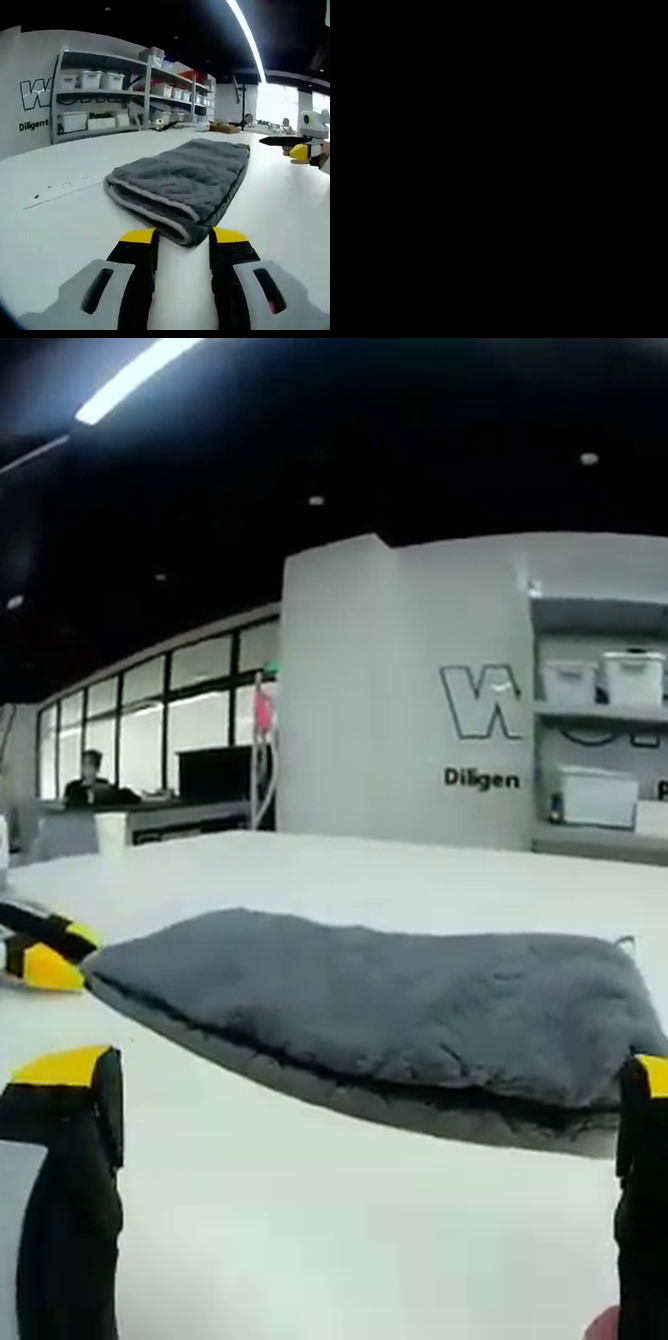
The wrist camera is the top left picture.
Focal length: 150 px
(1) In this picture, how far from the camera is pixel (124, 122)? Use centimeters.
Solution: 237.9
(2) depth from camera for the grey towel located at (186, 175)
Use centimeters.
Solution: 19.6
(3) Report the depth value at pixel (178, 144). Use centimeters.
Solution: 55.6
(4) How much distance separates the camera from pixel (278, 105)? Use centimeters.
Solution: 397.4
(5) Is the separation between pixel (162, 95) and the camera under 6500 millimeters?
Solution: Yes
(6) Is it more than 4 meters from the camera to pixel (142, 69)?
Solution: No
